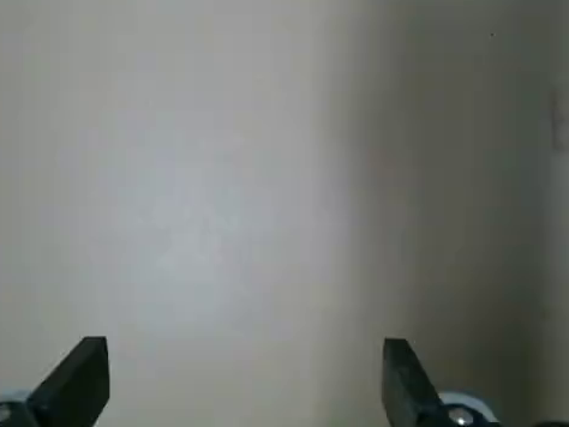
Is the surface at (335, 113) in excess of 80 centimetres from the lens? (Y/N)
N
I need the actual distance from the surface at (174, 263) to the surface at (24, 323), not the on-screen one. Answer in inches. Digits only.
9.3
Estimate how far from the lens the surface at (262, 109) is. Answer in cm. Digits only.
59.5
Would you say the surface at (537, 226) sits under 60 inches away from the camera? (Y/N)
Y
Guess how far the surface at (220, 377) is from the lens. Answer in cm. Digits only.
67.3
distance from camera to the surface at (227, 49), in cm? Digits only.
57.8
